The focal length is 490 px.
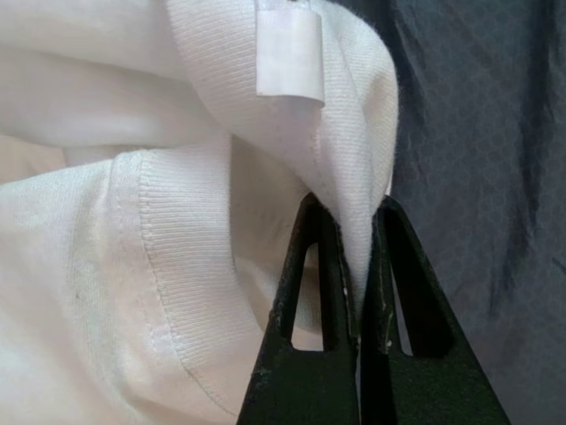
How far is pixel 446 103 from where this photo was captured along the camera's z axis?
245 millimetres

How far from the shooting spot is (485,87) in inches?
9.60

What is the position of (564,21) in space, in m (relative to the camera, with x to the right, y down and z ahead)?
(0.143, -0.097, 0.237)

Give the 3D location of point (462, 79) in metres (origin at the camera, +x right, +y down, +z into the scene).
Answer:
(0.092, -0.068, 0.243)

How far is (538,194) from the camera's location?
0.26 m

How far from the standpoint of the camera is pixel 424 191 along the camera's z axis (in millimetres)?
254

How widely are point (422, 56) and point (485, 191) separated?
7.9cm

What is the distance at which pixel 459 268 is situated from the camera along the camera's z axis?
0.873ft

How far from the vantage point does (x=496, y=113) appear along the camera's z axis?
0.808 ft

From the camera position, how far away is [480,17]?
0.24m

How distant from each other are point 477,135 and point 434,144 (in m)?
0.02

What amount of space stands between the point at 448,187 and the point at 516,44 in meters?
0.08

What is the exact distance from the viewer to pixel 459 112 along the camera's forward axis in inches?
9.68

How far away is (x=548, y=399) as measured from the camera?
0.984 feet

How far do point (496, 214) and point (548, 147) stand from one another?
0.04 meters

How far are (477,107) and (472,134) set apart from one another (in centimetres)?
1.4

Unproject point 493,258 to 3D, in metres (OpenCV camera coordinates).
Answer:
(0.118, 0.026, 0.265)
